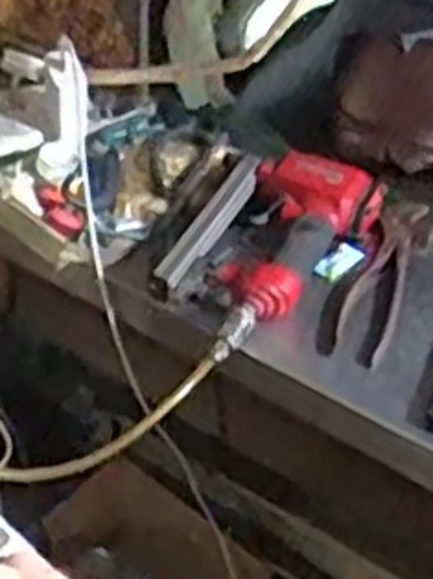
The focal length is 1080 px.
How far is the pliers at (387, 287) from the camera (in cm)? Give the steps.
Edge pixels: (418, 202), (360, 364)
Actual size across the line of sight ≈ 14.0 cm
Size in pixels = √((418 − 360)² + (364 − 202)²) = 172 px
Depth = focal length × actual size / size in pixels = 1080 × 14.0 / 172 = 87.9 cm
